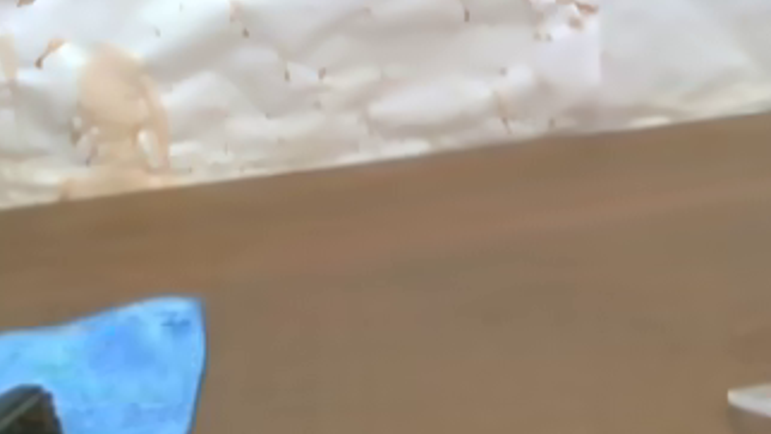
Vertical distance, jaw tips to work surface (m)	0.194
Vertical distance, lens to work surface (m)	0.266
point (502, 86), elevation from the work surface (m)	0.048
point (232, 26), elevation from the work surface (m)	0.119
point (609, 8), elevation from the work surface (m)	0.102
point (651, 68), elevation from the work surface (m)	0.048
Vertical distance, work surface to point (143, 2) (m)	0.143
